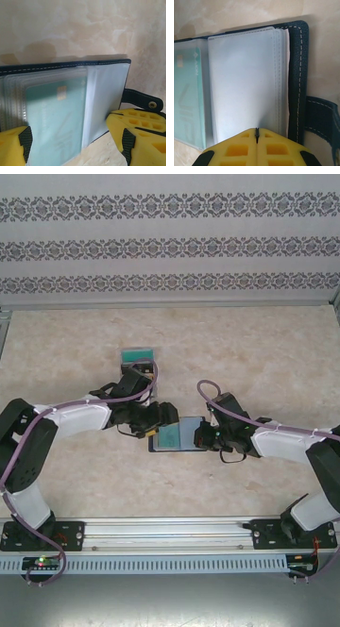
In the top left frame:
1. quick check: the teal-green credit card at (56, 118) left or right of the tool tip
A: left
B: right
A
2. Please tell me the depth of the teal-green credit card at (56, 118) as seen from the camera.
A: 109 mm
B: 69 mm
A
